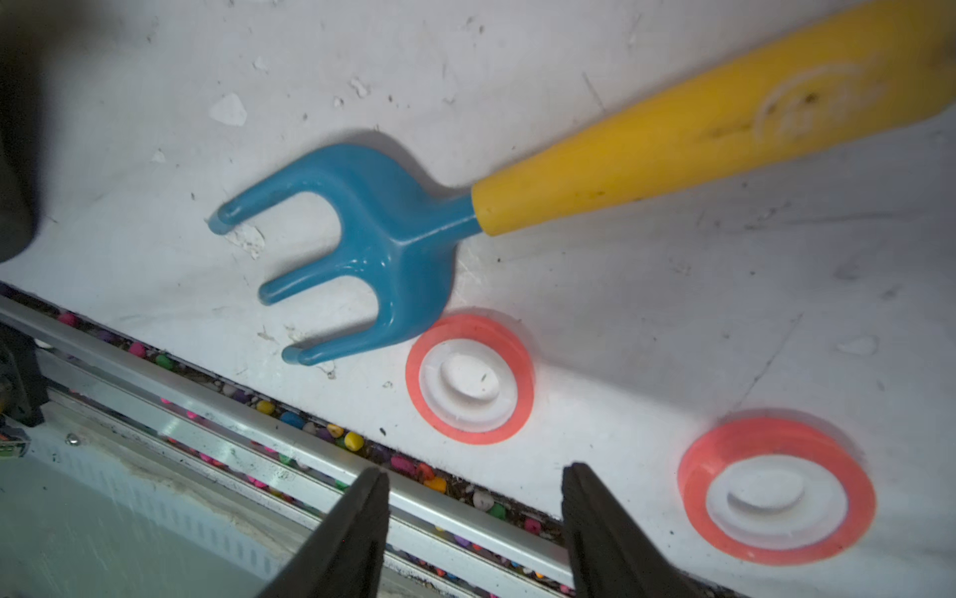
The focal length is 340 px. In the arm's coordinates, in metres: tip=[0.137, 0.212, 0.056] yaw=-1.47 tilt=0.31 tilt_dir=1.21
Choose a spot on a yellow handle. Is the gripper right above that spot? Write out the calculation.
Yellow handle: at (861, 75)
Spot straight below the gripper: (502, 395)
Offset right in the picture ≈ 0.071 m
Offset up in the picture ≈ 0.094 m
Picture right, in the arm's axes = (cos(yaw), sin(yaw)) = (cos(-1.47), sin(-1.47)) = (0.101, -0.995)
Picture up, in the arm's axes = (-sin(yaw), cos(yaw)) = (0.995, 0.101)
Move = offset right × picture right + offset up × picture up = 0.071 × (0.101, -0.995) + 0.094 × (0.995, 0.101) = (0.101, -0.061) m
Goal = tip + move = (0.137, 0.212) + (0.101, -0.061) = (0.238, 0.151) m
Length of the move = √(0.101² + (-0.061)²) = 0.118 m
Lined up (within 0.02 m)? 0.118 ≥ 0.02, so no
